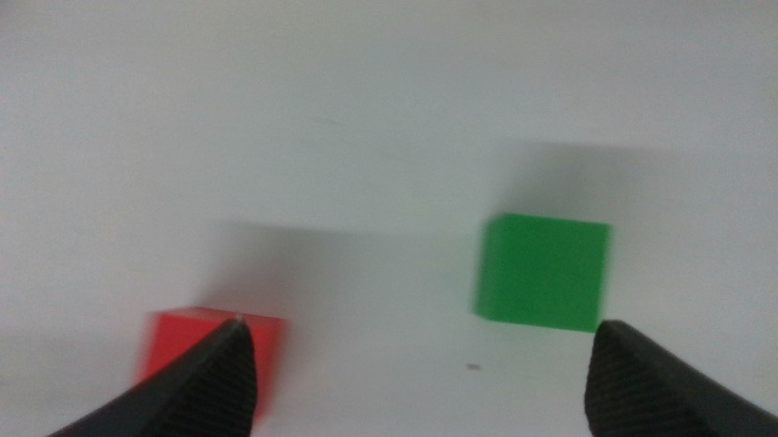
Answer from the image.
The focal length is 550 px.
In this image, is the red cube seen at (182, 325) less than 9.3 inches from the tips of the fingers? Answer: yes
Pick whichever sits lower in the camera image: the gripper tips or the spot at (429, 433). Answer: the spot at (429, 433)
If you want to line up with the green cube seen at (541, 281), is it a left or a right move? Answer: right
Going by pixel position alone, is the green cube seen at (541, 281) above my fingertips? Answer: yes
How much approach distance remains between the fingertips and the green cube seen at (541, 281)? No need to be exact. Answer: about 5 inches
